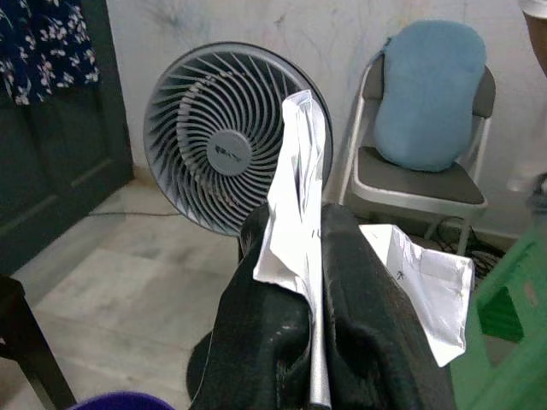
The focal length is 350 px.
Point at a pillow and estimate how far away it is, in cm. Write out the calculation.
Position in the image: (436, 59)
Edges: (419, 169), (439, 21)
Size in pixels = √((439 − 419)² + (169 − 21)²) = 149 px
Actual size ≈ 42.8 cm
Distance from the camera = focal length × actual size ÷ size in pixels = 350 × 42.8 ÷ 149 = 100.5 cm
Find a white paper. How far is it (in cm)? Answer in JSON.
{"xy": [289, 260], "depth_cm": 6.3}
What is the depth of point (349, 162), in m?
1.185
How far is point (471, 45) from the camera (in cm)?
97.2
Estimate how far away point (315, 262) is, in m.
0.067
